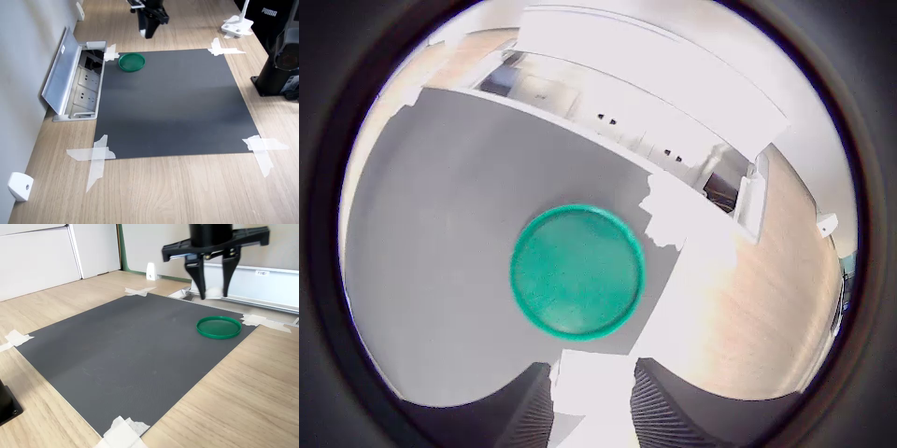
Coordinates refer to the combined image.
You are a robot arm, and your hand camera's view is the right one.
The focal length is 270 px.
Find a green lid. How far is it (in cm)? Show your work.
Position in the image: (576, 272)
Edge pixels: (509, 273), (645, 273)
Span in pixels = 645 − 509 = 136 px
Actual span ≈ 8.6 cm
Depth = focal length × actual span / span in pixels = 270 × 8.6 / 136 = 17.1 cm
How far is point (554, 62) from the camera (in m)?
0.227
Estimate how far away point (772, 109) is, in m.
0.155
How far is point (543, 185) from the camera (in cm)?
17.4
